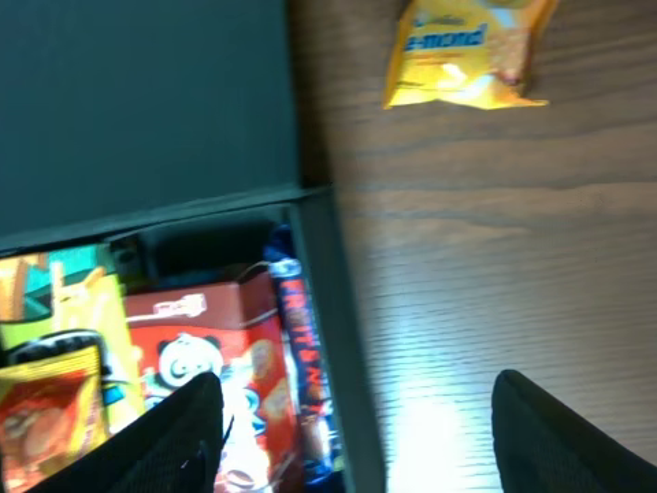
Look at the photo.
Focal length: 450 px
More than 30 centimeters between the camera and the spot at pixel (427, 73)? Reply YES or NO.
NO
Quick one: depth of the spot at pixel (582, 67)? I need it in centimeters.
20.8 centimeters
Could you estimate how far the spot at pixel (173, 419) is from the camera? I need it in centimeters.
7.5 centimeters
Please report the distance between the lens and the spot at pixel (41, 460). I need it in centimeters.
21.7 centimeters
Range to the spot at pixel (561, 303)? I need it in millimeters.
231 millimeters
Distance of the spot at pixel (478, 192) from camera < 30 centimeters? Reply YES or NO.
YES
